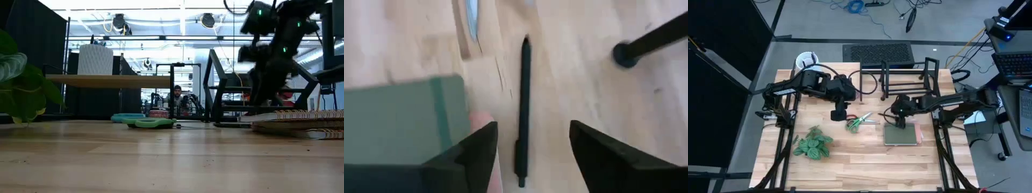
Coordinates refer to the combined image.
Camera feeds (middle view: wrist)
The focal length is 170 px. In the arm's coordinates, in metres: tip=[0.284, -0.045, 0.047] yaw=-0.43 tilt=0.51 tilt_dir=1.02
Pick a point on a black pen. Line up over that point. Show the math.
Black pen: pixel (522, 107)
Spot straight below the gripper: (523, 126)
Gap right in the picture ≈ 0.000 m
Gap up in the picture ≈ 0.017 m
Picture right, in the arm's axes = (cos(yaw), sin(yaw)) = (cos(-0.43), sin(-0.43)) = (0.909, -0.417)
Picture up, in the arm's axes = (-sin(yaw), cos(yaw)) = (0.417, 0.909)
Move = gap right × picture right + gap up × picture up = 0.000 × (0.909, -0.417) + 0.017 × (0.417, 0.909) = (0.007, 0.015) m
Goal = tip + move = (0.284, -0.045) + (0.007, 0.015) = (0.291, -0.030) m
Length of the move = √(0.007² + 0.015²) = 0.017 m
Lined up before the move (within 0.02 m)? 0.017 < 0.02, so yes
